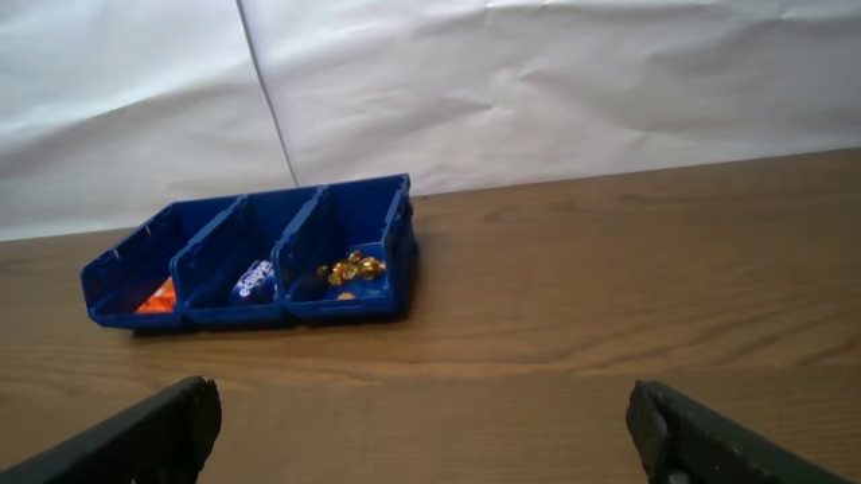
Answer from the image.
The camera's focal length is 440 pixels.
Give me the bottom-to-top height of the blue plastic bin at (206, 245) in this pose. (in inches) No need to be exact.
~3 in
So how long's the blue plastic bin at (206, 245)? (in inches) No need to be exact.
~12 in
